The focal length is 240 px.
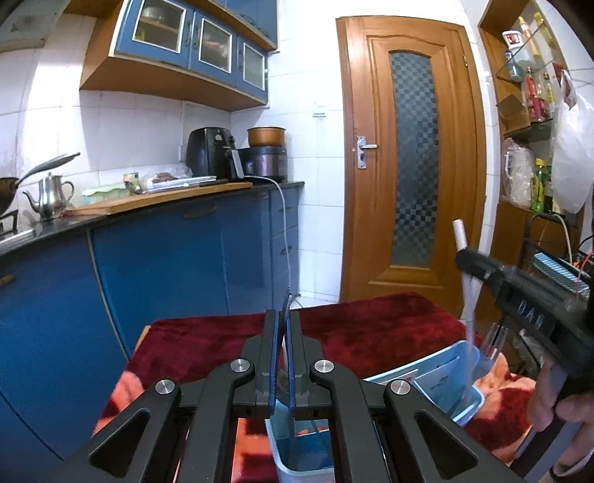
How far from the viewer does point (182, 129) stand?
3.754 feet

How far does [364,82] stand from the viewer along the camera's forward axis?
43.41 inches

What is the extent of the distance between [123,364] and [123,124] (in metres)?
0.976

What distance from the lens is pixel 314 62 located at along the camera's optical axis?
122.9 cm

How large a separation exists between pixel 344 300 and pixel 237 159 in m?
1.060

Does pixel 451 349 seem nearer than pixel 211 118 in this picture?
Yes

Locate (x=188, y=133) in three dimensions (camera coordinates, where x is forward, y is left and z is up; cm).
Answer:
(118.9, 60.6, 62.6)

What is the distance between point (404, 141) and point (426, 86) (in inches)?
15.16

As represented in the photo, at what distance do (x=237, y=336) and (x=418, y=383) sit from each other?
10.77 inches

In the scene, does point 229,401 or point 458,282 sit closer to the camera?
point 229,401

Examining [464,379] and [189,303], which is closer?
[464,379]

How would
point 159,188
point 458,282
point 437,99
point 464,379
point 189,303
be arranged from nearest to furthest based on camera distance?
point 464,379 → point 189,303 → point 159,188 → point 437,99 → point 458,282

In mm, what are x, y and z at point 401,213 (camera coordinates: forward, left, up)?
(1267, -586, 158)

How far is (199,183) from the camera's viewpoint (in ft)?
2.639

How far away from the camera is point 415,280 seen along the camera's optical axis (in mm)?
1323

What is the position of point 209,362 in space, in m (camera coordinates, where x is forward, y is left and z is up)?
(0.290, 0.120, -0.166)

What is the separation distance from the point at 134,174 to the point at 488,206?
6.012ft

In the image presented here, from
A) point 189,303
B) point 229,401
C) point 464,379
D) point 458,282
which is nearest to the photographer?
point 229,401

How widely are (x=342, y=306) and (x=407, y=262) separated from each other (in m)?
1.049

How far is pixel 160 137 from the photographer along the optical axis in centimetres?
101.5

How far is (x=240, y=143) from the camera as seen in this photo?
1558 mm

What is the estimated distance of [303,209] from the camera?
1525mm

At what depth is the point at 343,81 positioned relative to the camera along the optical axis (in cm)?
116.6
